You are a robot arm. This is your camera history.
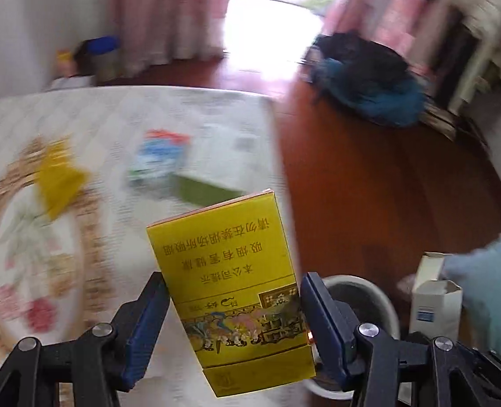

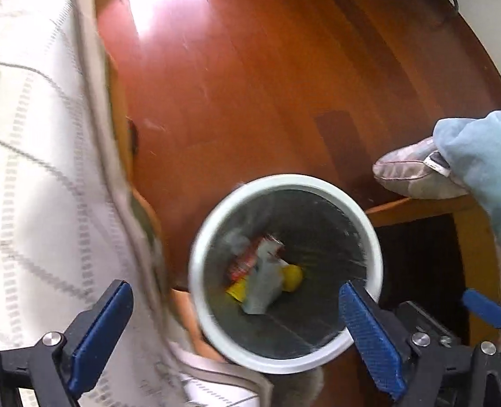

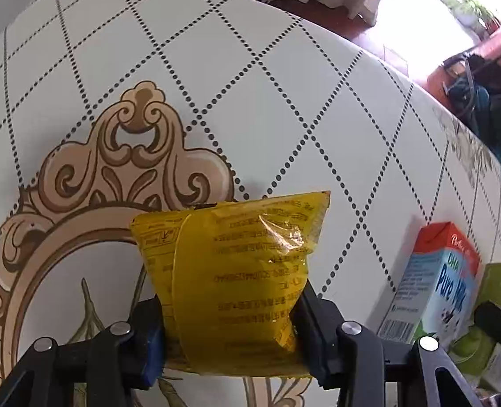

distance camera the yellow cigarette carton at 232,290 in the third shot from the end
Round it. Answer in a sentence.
In camera coordinates, the yellow cigarette carton at 232,290 in the third shot from the end has a depth of 10 centimetres.
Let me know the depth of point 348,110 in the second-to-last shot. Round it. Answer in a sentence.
Point 348,110 in the second-to-last shot is at a depth of 68 centimetres.
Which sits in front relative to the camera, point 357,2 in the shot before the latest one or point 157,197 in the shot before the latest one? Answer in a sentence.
Depth-wise, of point 357,2 in the shot before the latest one and point 157,197 in the shot before the latest one, the nearer is point 157,197 in the shot before the latest one.
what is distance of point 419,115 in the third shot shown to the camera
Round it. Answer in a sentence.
Seen from the camera, point 419,115 in the third shot shown lies at a depth of 19 centimetres.
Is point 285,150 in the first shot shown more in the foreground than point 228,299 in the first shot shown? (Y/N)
N.
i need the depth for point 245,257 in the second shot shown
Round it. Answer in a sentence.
The z-distance from the camera to point 245,257 in the second shot shown is 48 centimetres.
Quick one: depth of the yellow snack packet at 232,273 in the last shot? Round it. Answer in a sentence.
The estimated depth of the yellow snack packet at 232,273 in the last shot from the camera is 8 centimetres.
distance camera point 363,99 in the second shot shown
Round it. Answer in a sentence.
Seen from the camera, point 363,99 in the second shot shown lies at a depth of 70 centimetres.
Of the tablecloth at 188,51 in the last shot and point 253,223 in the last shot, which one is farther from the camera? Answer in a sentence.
Between point 253,223 in the last shot and the tablecloth at 188,51 in the last shot, the more distant from the lens is the tablecloth at 188,51 in the last shot.
